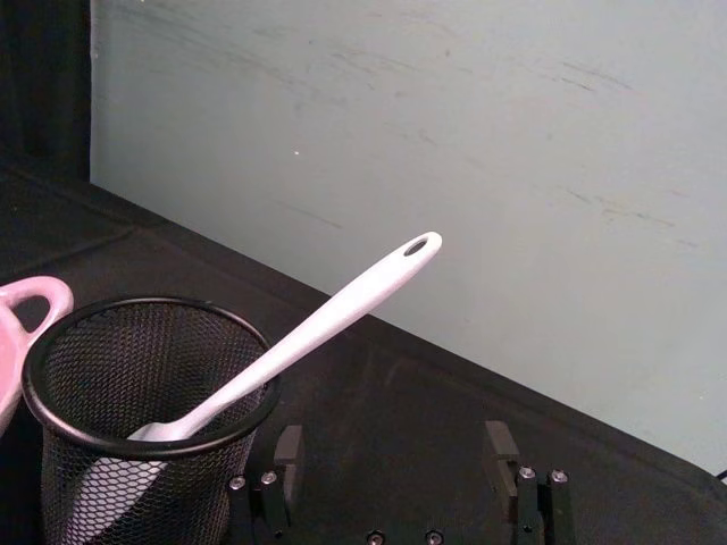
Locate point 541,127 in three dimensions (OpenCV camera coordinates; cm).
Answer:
(24.6, -20.1, 61.4)

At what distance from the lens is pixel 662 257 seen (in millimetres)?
630

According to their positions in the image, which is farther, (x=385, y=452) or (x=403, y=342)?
(x=403, y=342)

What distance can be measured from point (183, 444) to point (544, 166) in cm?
61.4

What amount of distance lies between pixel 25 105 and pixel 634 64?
3.074 feet

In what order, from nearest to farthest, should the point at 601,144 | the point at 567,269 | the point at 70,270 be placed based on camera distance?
the point at 70,270 < the point at 601,144 < the point at 567,269

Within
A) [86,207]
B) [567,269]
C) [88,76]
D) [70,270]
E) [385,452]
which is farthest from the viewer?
[88,76]

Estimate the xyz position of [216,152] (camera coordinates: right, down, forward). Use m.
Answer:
(-0.256, -0.210, 0.778)

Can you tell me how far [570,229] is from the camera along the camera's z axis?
2.143ft

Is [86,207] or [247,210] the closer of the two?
[86,207]

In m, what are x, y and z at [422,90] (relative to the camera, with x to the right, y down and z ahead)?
(0.085, -0.264, 0.642)

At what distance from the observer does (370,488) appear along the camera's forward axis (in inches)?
11.04

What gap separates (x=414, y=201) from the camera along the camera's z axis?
70.5 cm

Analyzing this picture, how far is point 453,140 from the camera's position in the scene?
2.144ft

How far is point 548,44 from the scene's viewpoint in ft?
1.888

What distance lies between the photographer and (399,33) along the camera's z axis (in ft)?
2.048

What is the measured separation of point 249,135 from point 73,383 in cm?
62.6

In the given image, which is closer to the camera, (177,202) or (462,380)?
(462,380)

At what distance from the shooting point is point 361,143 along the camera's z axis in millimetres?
696

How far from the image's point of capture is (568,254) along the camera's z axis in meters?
0.668

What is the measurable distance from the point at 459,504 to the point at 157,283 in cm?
29.1

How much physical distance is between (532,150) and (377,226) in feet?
0.851

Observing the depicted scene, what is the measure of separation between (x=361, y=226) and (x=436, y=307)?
0.187m
